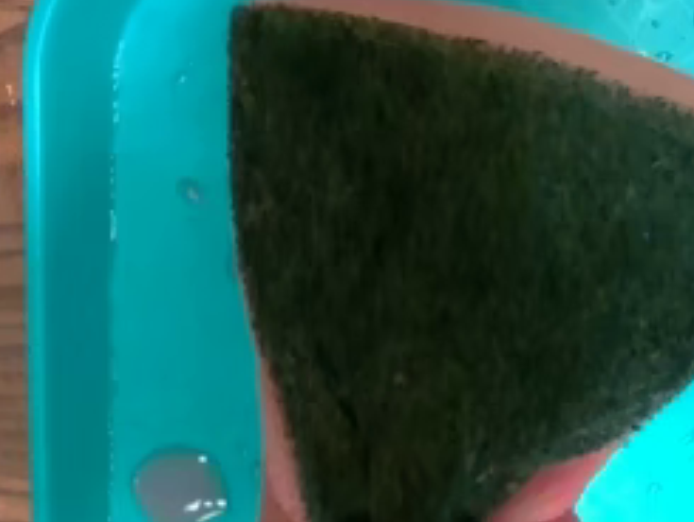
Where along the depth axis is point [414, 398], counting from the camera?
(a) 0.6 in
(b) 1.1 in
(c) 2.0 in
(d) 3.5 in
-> (d)
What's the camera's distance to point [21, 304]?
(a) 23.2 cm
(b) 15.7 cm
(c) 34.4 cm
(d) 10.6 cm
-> (a)
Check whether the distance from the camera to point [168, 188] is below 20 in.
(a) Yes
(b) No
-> (a)
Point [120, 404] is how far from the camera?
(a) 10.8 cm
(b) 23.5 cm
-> (b)
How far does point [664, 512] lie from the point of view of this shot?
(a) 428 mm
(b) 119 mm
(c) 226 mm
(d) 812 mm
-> (c)
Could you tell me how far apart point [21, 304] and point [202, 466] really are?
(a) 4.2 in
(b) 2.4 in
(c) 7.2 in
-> (b)
